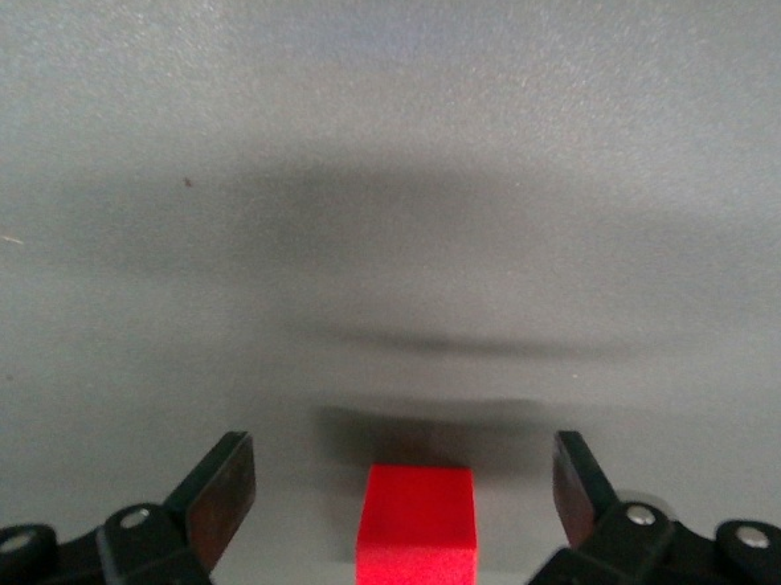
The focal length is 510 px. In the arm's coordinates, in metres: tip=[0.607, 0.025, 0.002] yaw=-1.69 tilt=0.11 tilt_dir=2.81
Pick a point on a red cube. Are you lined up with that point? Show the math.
Red cube: at (416, 539)
Going straight down, the gripper lands at: (395, 438)
Error right in the picture ~ 0.007 m
Error up in the picture ~ -0.011 m
Picture right, in the arm's axes = (cos(yaw), sin(yaw)) = (cos(-1.69), sin(-1.69)) = (-0.119, -0.993)
Picture up, in the arm's axes = (-sin(yaw), cos(yaw)) = (0.993, -0.119)
Move = error right * picture right + error up * picture up = 0.007 * (-0.119, -0.993) + (-0.011) * (0.993, -0.119) = (-0.012, -0.006) m
Target = tip + move = (0.607, 0.025) + (-0.012, -0.006) = (0.595, 0.019) m
Length of the move = sqrt((-0.012)**2 + (-0.006)**2) = 0.013 m
Lined up (within 0.02 m)? 0.013 < 0.02, so yes
